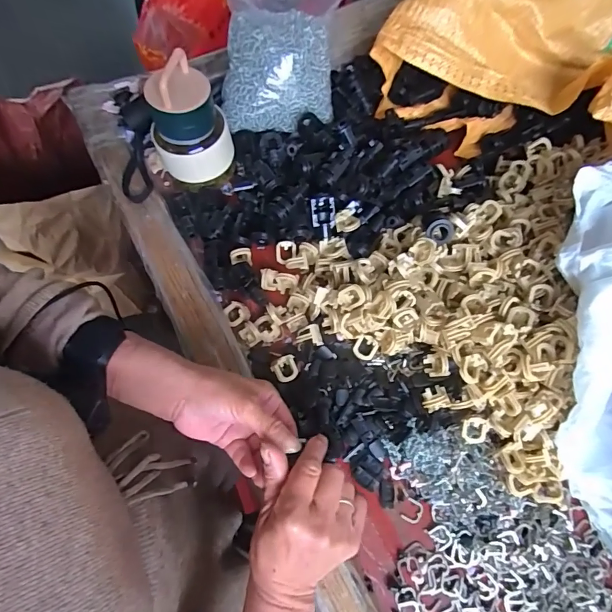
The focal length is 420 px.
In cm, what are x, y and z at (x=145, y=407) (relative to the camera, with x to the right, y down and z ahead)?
(-13.1, 8.3, 33.9)

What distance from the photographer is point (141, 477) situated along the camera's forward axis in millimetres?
334

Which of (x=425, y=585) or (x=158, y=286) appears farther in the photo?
(x=158, y=286)

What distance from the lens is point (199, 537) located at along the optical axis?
367mm

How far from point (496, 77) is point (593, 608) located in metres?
0.527

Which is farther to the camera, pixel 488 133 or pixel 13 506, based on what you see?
pixel 488 133

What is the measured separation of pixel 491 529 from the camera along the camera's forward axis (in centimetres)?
36.1

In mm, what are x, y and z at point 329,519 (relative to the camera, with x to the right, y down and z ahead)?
(16, 146, 279)

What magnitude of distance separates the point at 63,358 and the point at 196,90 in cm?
26.9

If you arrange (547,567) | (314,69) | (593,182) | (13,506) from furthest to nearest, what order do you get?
(314,69), (593,182), (547,567), (13,506)

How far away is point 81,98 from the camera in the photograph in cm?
52.0

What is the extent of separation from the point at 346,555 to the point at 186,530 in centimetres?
14.3

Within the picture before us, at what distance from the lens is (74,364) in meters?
0.328

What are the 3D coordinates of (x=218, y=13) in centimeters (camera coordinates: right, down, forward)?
(-16.2, -54.4, 79.6)

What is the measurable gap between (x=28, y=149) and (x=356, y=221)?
74.3 centimetres

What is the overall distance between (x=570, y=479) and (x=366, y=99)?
0.479m

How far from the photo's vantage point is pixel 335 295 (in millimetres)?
411

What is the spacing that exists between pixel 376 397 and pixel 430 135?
1.077 ft

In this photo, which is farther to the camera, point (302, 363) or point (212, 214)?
point (212, 214)

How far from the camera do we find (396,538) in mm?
363

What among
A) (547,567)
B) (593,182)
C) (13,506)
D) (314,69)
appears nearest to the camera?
(13,506)

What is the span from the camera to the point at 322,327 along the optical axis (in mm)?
424

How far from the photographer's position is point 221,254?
1.463 ft
